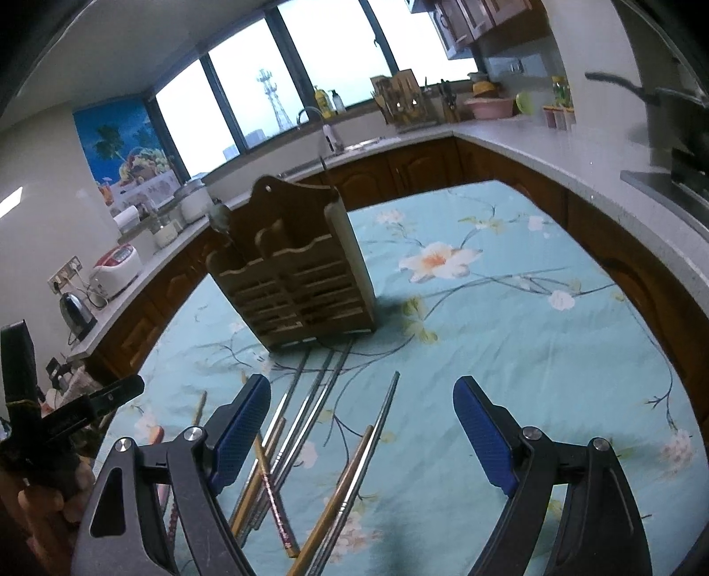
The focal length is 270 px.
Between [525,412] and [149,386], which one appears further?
[149,386]

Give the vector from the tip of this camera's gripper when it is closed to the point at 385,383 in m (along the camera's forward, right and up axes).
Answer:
(0.105, 0.022, -0.034)

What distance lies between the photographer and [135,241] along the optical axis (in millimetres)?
1315

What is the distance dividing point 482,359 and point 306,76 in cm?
215.2

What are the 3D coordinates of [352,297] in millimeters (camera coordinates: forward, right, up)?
(273, -7, 6)

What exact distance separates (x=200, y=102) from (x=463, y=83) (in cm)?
203.4

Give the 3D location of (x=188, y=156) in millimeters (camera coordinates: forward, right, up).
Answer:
(1820, -1522, 1318)

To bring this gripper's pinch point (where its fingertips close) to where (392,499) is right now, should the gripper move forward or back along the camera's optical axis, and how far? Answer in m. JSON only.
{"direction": "forward", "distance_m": 0.023}

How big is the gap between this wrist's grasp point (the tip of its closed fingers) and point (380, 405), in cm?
10.3

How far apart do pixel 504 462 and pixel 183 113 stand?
2.760 meters

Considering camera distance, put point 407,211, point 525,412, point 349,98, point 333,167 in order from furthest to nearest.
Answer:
point 349,98
point 333,167
point 407,211
point 525,412

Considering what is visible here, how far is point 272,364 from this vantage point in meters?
0.304

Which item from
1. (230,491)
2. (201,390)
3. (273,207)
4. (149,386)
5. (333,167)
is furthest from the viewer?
(333,167)

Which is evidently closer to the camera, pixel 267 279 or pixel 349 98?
pixel 267 279

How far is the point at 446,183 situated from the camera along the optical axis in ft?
4.103

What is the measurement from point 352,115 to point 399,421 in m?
1.883

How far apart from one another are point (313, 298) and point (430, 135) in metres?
1.224

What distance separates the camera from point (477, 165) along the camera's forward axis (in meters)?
0.926

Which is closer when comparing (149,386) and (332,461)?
(332,461)

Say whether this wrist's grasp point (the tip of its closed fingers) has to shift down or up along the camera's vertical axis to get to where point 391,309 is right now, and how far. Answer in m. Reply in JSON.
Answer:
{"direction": "up", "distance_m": 0.030}

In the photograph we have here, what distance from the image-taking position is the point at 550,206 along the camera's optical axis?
464 millimetres

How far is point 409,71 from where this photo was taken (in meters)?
1.210

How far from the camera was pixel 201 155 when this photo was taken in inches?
71.96

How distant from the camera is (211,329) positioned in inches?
16.60

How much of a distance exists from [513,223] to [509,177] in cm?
42.5

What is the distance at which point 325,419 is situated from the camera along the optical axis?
0.738 feet

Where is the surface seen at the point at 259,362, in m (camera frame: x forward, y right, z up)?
(0.314, -0.123, -0.072)
